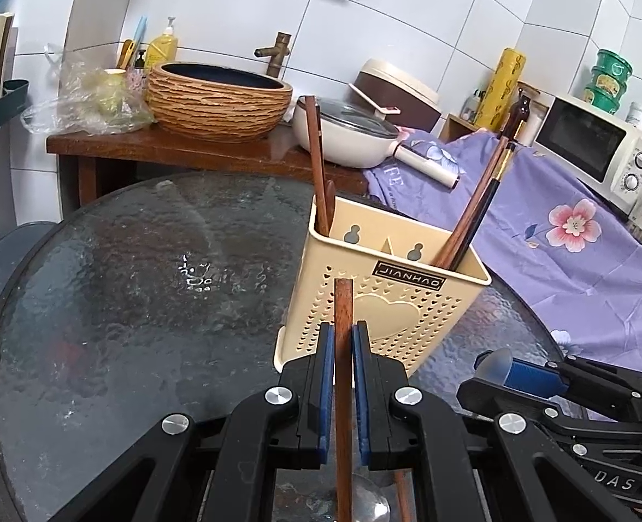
How far from the camera would you say the wooden chopstick seen at column 342, row 396 is, in inches? Roughly is fine. Tell me briefly.
=> It's 5 inches away.
Depth-wise, the cream utensil holder seen at column 390, row 309 or the point at column 308, row 192: which comes first? Tell me briefly.
=> Pretty sure it's the cream utensil holder seen at column 390, row 309.
Between the point at column 166, row 179 and the cream utensil holder seen at column 390, row 309, what's the distance, in inches? Roughly is fine. Tell me briefly.
=> I'd say 18 inches.
I'm trying to figure out if the point at column 322, row 265 or the point at column 588, row 206 is closer to the camera. Which? Tell me briefly.
=> The point at column 322, row 265, by the look of it.
Between the point at column 504, row 129 and the point at column 140, row 40, which is at greater depth? Tell me briefly.
=> It would be the point at column 504, row 129.
Which is at a greater distance from the camera, the point at column 166, row 179 or the point at column 256, row 141? Tell me briefly.
=> The point at column 256, row 141, I'd say.
